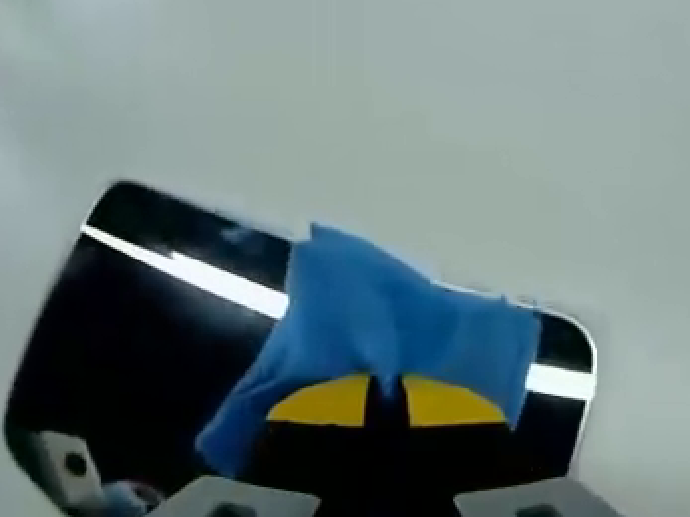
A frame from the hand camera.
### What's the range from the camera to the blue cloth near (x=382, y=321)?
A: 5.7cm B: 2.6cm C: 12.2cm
C

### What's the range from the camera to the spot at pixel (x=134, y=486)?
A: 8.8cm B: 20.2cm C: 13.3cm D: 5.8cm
C

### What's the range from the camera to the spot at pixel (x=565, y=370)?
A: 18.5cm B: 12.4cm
B

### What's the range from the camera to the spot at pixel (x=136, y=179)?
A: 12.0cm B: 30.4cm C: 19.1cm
C

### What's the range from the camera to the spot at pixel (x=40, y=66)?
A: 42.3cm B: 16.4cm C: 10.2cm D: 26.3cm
D

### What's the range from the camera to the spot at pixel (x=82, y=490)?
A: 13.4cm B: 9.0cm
A

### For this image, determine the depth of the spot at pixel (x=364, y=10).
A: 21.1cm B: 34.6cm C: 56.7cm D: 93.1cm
A

